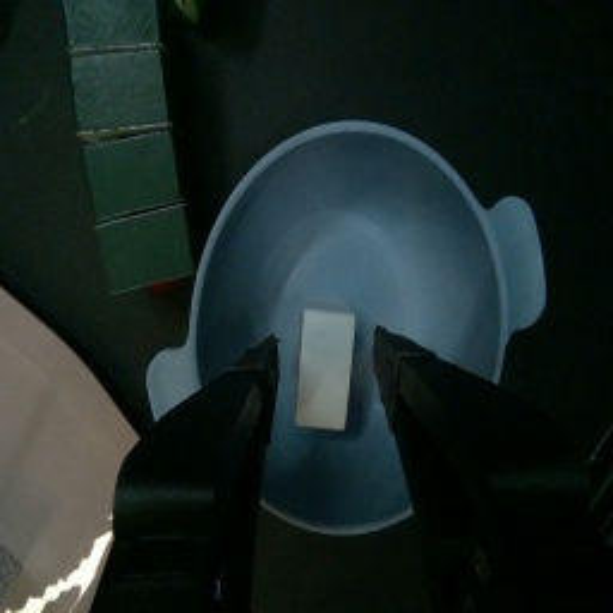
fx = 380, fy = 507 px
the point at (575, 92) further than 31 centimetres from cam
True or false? False
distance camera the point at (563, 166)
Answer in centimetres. The depth is 21.0 centimetres.
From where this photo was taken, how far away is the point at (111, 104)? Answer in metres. Depth: 0.144 metres.
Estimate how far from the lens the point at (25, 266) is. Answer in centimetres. The camera is 18.0 centimetres from the point at (25, 266).
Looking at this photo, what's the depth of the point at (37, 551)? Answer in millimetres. 193 millimetres from the camera.
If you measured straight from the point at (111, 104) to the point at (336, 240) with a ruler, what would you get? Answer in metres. They're about 0.110 metres apart.
